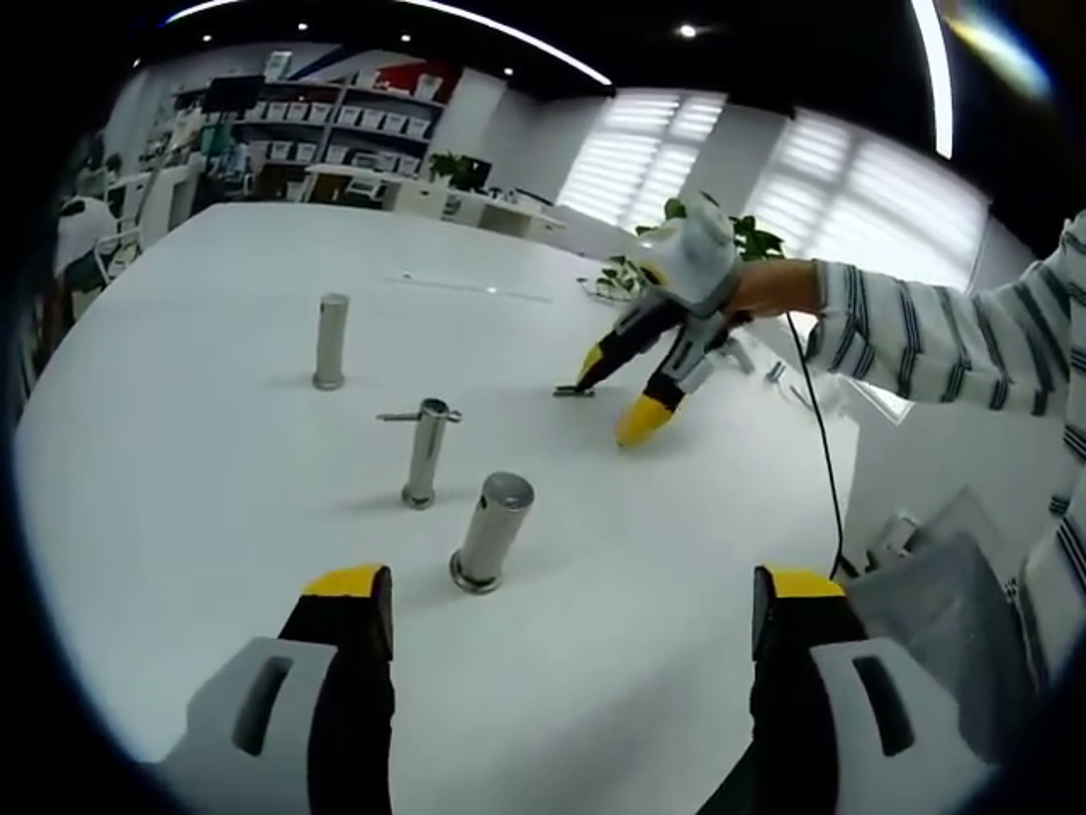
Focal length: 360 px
What's the z-distance of the metal pin at x=506, y=500 from the camera?
1) 5.7 centimeters 2) 12.5 centimeters
2)
Determine whether the metal pin at x=506, y=500 is wider than 0.73 centimeters.
1) No 2) Yes
2)
